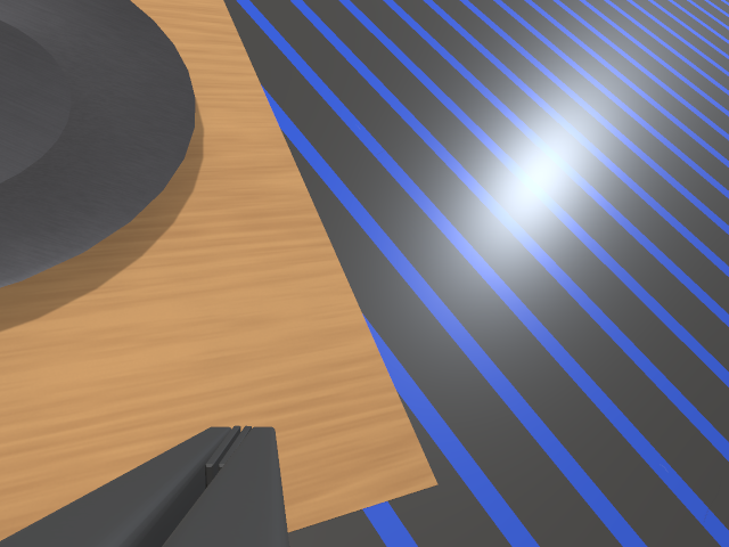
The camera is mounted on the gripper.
Between the point at (269, 405) and the point at (416, 39), how far is it (meters)? -> Approximately 0.299 meters.
What distance separates the point at (352, 97) from the point at (83, 143) (meters)? -> That's roughly 0.153 meters.
By how much does the camera's distance to the point at (436, 11) exceed its distance to the point at (146, 465) (meters)? -> Around 0.346 meters deeper.
Tell me how far into the scene the point at (83, 143) sits, measured from the camera. (in meters) -> Roughly 0.251 meters.
Quick check: how far is the point at (91, 114) from the point at (146, 465) (meters)? -> Close to 0.204 meters.
The point at (352, 97) — depth (meters)? -> It's 0.348 meters away.
How far from the camera would you say the point at (91, 114) is (meters)? -> 0.264 meters, roughly.
